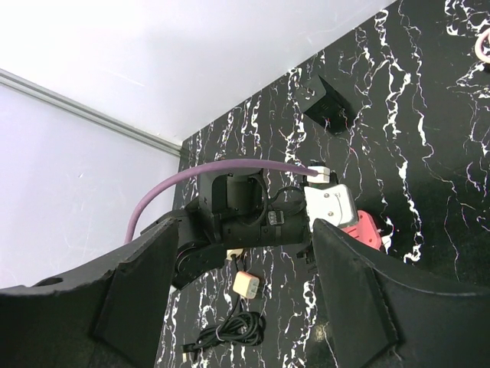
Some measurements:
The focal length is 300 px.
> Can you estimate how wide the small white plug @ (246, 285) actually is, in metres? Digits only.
0.050
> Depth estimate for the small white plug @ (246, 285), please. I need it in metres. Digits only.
0.588
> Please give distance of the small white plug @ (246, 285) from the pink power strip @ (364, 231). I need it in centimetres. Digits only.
25.8
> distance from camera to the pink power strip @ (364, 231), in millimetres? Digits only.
452
